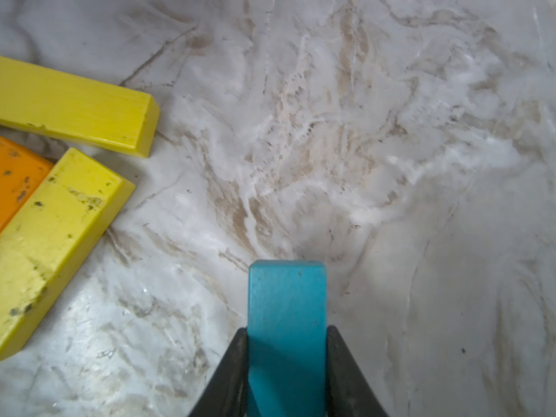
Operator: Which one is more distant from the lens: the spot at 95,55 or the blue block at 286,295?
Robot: The spot at 95,55.
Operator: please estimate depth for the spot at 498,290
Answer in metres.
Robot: 0.150 metres.
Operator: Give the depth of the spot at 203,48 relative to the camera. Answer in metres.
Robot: 0.148 metres.
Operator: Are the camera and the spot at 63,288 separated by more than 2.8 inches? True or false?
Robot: True.
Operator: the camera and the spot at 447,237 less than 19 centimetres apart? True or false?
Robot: True.
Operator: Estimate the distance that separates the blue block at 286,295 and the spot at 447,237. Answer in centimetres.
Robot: 12.9 centimetres.
